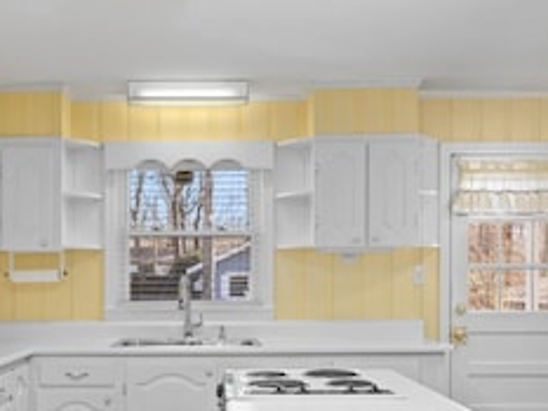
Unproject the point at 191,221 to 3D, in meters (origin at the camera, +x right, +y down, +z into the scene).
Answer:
(-0.54, 0.11, 5.59)

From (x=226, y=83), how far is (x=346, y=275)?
56.6 inches

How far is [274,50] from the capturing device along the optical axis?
464 centimetres

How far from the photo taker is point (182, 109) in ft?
18.4

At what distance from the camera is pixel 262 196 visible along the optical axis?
5613 millimetres

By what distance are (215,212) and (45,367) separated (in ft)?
4.99

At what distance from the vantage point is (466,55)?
497cm

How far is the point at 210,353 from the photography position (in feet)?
15.9

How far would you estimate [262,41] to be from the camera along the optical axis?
4471 millimetres

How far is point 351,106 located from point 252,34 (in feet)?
4.03

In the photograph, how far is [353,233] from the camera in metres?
5.29

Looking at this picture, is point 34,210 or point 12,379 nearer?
point 12,379

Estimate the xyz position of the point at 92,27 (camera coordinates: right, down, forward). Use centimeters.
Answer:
(-86, -84, 415)

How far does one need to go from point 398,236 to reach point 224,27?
1.80 meters

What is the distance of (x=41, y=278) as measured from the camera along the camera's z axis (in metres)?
5.29

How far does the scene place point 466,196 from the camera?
5.73 metres

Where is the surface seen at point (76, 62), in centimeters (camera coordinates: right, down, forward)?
(-109, -78, 477)

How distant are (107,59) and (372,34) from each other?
1402 millimetres

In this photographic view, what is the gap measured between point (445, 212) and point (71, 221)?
7.80 feet
